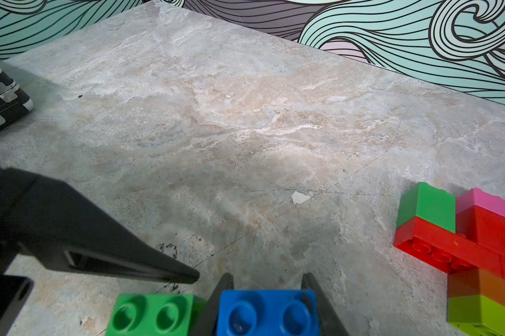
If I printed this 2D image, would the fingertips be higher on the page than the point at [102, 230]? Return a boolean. false
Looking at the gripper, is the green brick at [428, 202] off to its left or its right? right
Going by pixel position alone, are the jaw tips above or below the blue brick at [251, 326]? above
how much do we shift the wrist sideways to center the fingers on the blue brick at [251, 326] left by 0.004 meters
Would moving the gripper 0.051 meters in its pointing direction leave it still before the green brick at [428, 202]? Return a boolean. true
